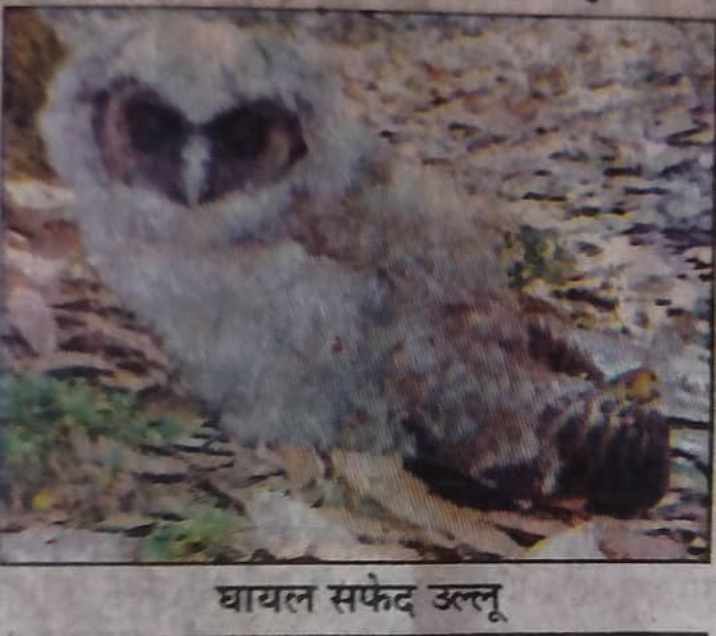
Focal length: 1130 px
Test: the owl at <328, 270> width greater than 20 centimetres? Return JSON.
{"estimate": false}
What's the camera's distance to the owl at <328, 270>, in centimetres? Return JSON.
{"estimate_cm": 48.3}
